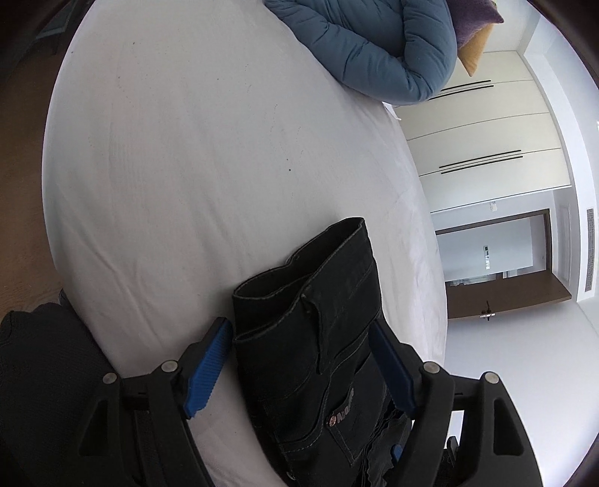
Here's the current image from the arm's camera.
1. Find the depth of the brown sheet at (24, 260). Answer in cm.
not in frame
2. Give a pixel on the white bed sheet, and its distance along the optical axis in cm.
(195, 157), 11.4cm
3. What's the distance from my viewpoint to the spot at pixel (418, 113)? Answer in cm.
178.6
4. What's farther from the viewpoint: the spot at pixel (252, 267) or the spot at pixel (470, 243)?
spot at pixel (470, 243)
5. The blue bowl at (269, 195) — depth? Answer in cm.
not found
